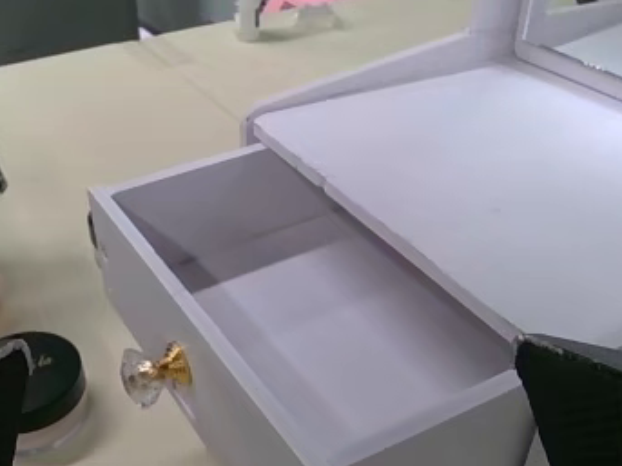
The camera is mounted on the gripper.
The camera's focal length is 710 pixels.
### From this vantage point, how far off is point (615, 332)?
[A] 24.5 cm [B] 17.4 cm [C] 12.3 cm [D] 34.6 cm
B

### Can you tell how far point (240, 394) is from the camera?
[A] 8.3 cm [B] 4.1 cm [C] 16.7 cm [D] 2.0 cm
C

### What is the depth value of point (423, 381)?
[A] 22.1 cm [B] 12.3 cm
A

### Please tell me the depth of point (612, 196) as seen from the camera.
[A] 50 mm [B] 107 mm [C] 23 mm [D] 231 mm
D

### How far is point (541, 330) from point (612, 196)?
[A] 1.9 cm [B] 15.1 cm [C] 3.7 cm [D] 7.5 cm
D

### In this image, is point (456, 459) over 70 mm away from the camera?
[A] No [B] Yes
B

